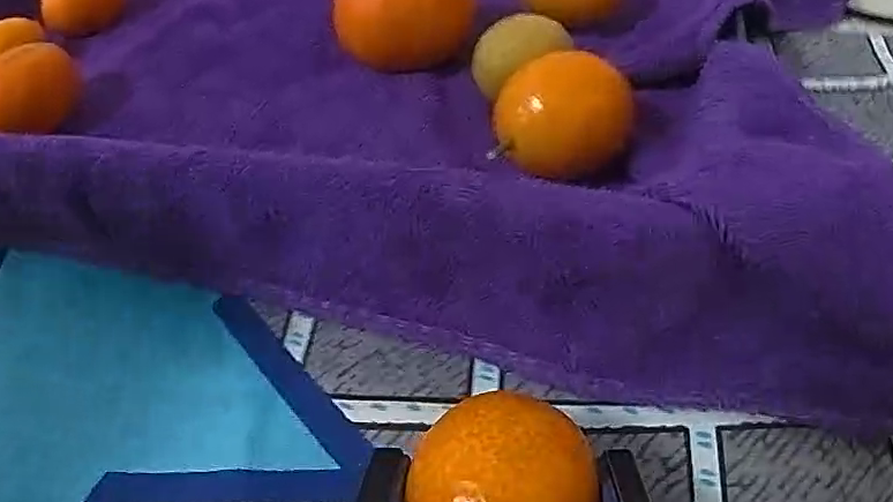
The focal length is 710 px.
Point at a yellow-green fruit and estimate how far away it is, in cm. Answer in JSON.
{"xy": [510, 43], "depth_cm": 18.0}
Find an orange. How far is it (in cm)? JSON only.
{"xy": [503, 474], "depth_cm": 10.0}
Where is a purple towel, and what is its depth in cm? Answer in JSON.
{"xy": [760, 267], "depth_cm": 11.6}
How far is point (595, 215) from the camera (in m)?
0.121
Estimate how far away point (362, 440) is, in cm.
13.6
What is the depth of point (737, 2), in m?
0.172
